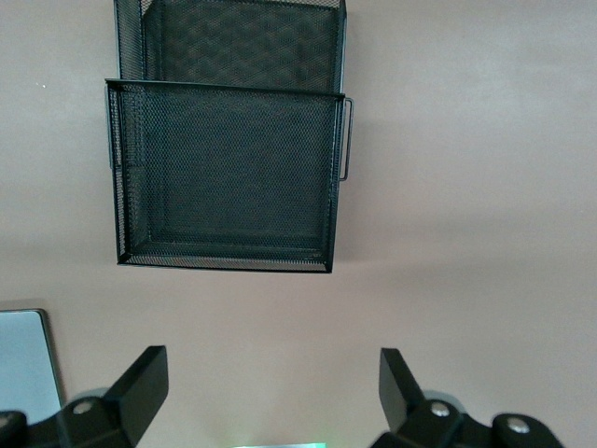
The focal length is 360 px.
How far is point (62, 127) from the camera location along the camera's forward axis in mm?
515

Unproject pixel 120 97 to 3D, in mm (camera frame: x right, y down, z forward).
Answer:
(-193, -137, 384)

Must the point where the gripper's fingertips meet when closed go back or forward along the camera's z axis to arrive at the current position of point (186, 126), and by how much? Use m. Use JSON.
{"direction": "forward", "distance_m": 0.280}

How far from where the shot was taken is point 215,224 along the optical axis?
542 millimetres

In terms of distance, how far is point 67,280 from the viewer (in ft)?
1.857

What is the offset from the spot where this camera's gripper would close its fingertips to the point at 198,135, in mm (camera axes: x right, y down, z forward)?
(-123, -177, 307)

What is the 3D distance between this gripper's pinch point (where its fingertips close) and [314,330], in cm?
45.2

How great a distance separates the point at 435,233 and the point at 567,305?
0.271 metres

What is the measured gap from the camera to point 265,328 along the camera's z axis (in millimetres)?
596

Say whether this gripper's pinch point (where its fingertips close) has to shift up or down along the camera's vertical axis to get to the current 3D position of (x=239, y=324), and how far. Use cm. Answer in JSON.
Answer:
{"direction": "down", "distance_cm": 10.3}

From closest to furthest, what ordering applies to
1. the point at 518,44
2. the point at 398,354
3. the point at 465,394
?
the point at 398,354 < the point at 518,44 < the point at 465,394

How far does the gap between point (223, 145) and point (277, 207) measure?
11.8 cm

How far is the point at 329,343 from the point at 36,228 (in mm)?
496

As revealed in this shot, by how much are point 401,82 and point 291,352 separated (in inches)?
18.04

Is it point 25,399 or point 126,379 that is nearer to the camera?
point 126,379

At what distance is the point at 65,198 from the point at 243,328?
33.8 cm

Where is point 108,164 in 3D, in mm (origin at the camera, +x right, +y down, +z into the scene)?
(-283, -89, 529)

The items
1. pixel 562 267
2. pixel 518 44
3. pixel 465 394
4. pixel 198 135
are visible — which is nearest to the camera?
pixel 198 135

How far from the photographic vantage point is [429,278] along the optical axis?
586mm

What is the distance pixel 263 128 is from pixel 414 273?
1.077 feet

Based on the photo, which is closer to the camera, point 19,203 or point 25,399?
point 19,203

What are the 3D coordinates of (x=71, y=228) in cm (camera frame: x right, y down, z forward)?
(-35.1, 0.4, 54.7)

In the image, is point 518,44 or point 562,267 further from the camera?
point 562,267

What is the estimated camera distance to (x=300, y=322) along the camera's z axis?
59.5cm

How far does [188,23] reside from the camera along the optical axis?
0.489 m

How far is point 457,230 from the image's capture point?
1.869 ft

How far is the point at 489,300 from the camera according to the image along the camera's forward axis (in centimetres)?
59.8
